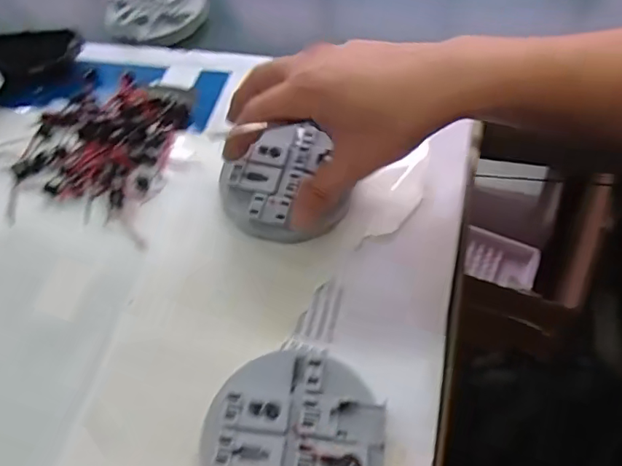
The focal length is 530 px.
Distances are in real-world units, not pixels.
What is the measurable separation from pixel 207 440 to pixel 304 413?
5.6 centimetres

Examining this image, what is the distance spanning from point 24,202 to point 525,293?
625mm

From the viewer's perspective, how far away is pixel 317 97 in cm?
30.4

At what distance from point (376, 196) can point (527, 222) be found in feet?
2.654

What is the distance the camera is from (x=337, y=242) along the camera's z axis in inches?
14.73

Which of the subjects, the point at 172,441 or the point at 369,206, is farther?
the point at 369,206

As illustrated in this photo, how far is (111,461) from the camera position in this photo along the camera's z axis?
1.025 ft

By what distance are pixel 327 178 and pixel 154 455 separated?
0.646 feet

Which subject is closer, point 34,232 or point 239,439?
point 239,439

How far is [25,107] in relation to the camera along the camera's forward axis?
0.475 m

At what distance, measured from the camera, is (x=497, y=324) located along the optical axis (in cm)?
81.9

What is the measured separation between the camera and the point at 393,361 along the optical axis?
0.328 metres

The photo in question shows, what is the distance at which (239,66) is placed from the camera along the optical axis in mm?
491

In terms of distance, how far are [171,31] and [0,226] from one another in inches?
10.15

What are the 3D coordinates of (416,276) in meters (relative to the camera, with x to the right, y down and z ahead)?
(0.071, 0.029, 0.352)

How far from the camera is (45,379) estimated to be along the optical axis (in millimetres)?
344

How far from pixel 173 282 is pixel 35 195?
5.89 inches

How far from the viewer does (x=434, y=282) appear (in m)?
0.346

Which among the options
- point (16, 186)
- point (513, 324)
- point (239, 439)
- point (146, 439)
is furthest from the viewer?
point (513, 324)

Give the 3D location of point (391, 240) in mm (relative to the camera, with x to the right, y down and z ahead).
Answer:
(57, 5, 371)

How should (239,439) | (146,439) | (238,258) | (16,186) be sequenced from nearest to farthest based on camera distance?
(239,439)
(146,439)
(238,258)
(16,186)

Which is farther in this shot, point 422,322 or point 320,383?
point 422,322

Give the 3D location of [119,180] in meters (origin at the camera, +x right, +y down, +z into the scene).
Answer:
(-0.155, -0.043, 0.423)
